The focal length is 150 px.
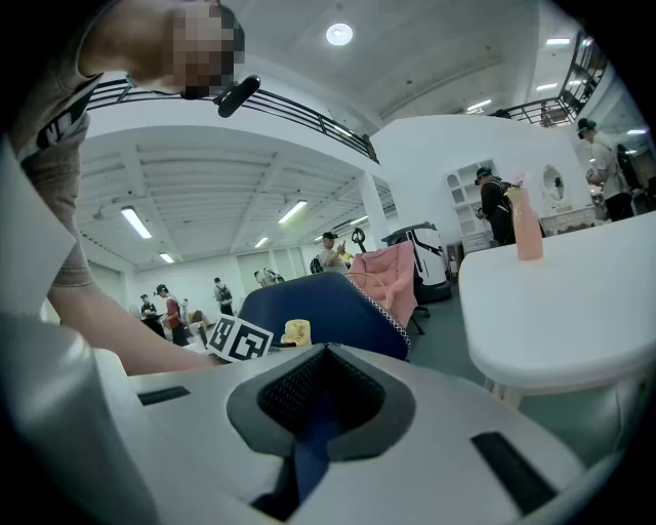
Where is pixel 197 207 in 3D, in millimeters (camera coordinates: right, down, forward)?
(-2561, -1162, 2419)

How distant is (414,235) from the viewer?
1891mm

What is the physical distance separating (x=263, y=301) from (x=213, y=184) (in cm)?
277.5

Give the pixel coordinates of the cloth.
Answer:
[298,331]

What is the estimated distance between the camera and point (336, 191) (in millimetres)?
3697

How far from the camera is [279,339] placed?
1.093ft

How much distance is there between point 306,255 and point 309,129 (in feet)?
17.20

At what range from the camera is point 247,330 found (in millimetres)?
226

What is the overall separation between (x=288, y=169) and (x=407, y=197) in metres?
2.45

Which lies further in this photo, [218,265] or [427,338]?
[218,265]

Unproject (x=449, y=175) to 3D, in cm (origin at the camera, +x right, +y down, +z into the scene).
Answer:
(224.1, -166.4, 216.4)

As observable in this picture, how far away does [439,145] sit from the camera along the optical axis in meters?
2.18

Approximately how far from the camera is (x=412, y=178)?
2755mm

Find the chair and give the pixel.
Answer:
(328, 309)

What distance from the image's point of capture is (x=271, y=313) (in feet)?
1.20

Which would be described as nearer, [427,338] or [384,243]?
[427,338]

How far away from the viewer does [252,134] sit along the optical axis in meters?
1.26

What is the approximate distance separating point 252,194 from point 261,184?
47.3 cm

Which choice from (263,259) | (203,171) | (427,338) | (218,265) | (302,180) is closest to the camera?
(427,338)
